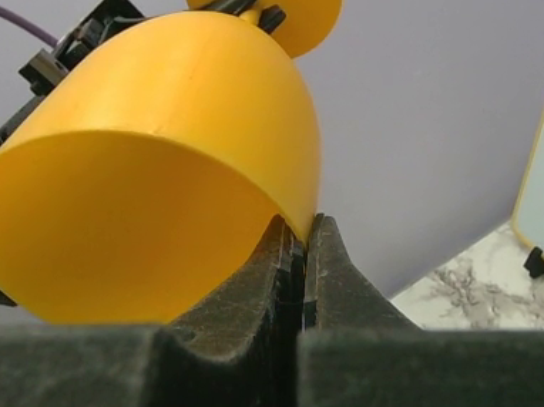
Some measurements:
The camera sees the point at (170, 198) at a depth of 7.0 in.
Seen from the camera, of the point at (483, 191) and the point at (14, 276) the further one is the point at (483, 191).
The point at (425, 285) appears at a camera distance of 30.7 in.
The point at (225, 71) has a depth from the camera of 5.5 in.
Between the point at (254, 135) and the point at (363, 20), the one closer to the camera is the point at (254, 135).
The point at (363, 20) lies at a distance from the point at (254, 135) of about 25.2 in.
